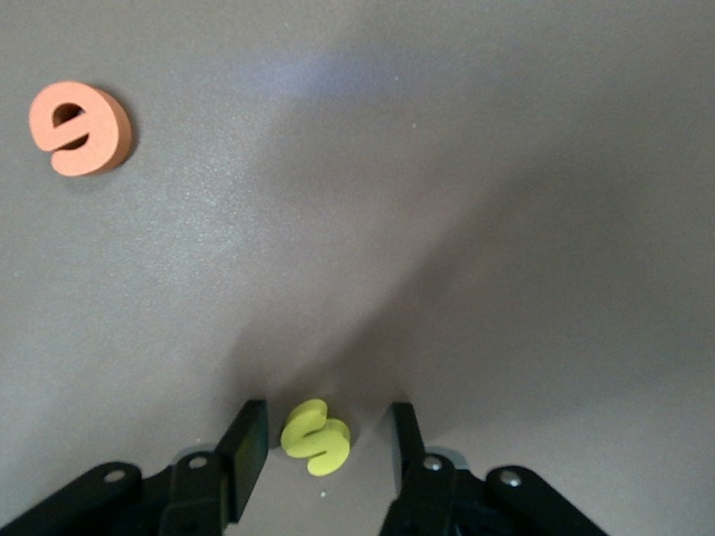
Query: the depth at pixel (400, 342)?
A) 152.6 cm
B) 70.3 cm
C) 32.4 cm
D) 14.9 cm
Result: D
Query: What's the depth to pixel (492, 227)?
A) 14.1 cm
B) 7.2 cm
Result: A
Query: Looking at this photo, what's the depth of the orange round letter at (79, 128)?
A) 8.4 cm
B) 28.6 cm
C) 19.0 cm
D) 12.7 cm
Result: D
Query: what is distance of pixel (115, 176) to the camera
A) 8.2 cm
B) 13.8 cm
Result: B
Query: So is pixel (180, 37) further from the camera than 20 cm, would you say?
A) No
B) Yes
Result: A
